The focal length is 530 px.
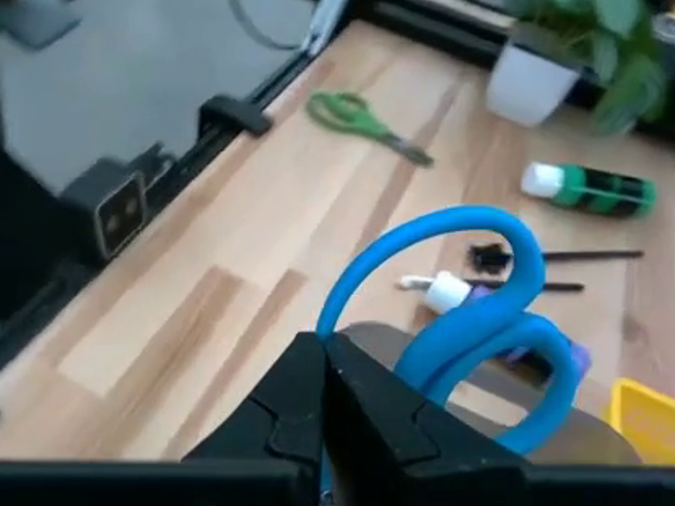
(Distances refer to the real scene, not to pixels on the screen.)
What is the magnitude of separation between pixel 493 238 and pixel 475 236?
0.01m

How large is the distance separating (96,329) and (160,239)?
78mm

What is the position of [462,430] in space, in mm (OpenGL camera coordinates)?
(15, -22, -67)

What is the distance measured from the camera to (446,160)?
0.48 m

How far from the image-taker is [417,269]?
385 mm

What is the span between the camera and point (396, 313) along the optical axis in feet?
1.16

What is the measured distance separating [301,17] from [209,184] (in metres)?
0.30

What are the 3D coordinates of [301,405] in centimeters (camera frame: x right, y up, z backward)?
(-0.5, -2.1, -7.2)

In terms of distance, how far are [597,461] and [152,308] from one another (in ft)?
0.79

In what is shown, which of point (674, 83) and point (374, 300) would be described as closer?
point (374, 300)

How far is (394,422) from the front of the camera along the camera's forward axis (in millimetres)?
68

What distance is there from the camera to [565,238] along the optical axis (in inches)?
17.56

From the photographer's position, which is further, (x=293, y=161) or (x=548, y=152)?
(x=548, y=152)

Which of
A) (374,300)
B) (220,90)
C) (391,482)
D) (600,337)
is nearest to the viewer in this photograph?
(391,482)

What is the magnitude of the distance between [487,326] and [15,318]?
0.27 meters

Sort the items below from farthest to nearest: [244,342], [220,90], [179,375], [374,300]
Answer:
[220,90], [374,300], [244,342], [179,375]

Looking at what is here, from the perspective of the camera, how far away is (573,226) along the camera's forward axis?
45.8 cm

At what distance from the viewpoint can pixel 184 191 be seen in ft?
1.24

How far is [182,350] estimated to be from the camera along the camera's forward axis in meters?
0.30

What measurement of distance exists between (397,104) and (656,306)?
10.78 inches

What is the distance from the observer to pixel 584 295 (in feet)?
1.34

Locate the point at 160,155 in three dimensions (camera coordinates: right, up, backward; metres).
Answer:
(-0.123, 0.068, -0.354)

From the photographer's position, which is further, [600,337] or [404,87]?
[404,87]
